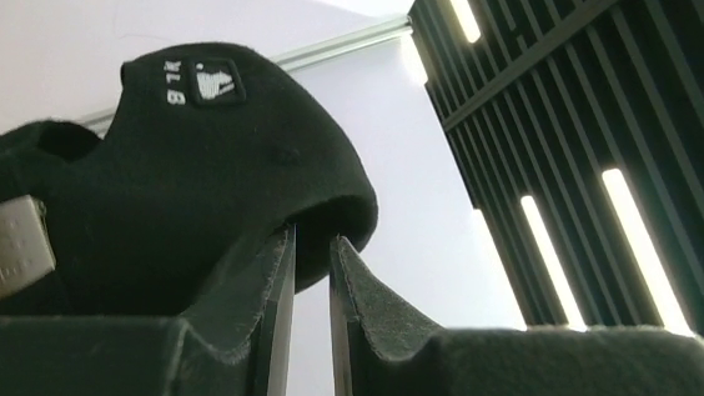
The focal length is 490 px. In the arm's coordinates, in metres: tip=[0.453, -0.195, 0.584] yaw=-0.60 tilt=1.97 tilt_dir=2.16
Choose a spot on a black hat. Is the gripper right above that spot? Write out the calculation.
Black hat: pixel (220, 153)
Spot straight below the gripper: (163, 300)
Gap right in the image: about -0.037 m (measured parallel to the ground, though from here the point appears right of the landing spot)
Gap up in the image: about -0.005 m (measured parallel to the ground, though from here the point appears above the landing spot)
Image right, in the arm's axes = (cos(yaw), sin(yaw)) = (cos(-0.60), sin(-0.60)) = (0.825, -0.565)
Image up, in the arm's axes = (-sin(yaw), cos(yaw)) = (0.565, 0.825)
Move = gap right * image right + gap up * image up = -0.037 * (0.825, -0.565) + (-0.005) * (0.565, 0.825) = (-0.033, 0.017) m
New position = tip + move = (0.453, -0.195) + (-0.033, 0.017) = (0.420, -0.178) m
Length of the move = sqrt((-0.033)^2 + 0.017^2) = 0.037 m
Lined up (within 0.02 m)? 0.037 >= 0.02, so no
